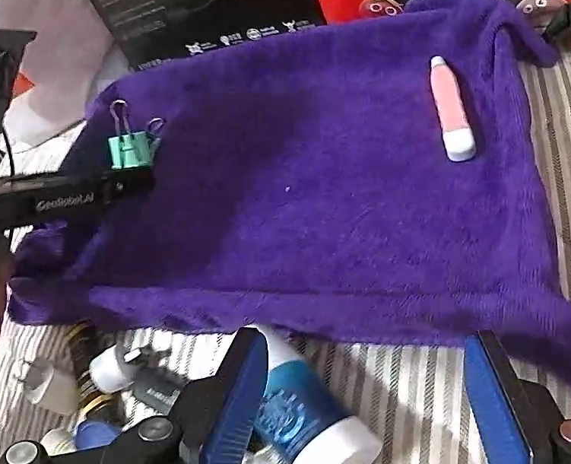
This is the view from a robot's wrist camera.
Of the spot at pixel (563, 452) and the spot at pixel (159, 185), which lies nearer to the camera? the spot at pixel (563, 452)
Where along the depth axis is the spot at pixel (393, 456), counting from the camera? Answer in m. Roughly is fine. roughly 0.18 metres
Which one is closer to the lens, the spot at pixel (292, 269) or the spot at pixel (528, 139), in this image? the spot at pixel (528, 139)
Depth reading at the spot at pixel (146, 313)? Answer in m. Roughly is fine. roughly 0.24 metres
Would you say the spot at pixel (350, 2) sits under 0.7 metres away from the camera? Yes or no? yes
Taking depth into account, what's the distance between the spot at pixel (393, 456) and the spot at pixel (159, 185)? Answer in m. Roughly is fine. roughly 0.24 metres
